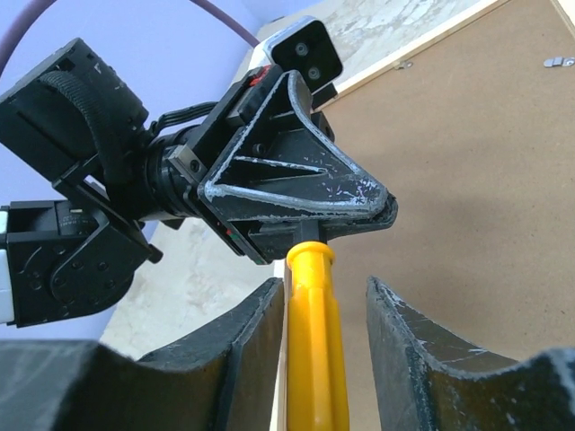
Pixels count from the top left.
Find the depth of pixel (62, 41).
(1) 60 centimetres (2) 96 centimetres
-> (1) 60 centimetres
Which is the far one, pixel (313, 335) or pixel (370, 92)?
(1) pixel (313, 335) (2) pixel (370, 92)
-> (2) pixel (370, 92)
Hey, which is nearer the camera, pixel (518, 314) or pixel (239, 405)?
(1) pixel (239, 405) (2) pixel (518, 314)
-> (1) pixel (239, 405)
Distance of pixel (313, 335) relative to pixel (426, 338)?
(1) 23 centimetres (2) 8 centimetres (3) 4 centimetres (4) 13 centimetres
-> (3) 4 centimetres
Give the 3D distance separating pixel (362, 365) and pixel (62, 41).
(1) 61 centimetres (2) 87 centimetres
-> (1) 61 centimetres
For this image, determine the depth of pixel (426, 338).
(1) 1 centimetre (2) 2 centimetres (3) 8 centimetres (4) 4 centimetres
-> (3) 8 centimetres
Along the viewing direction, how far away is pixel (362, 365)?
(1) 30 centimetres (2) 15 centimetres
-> (1) 30 centimetres
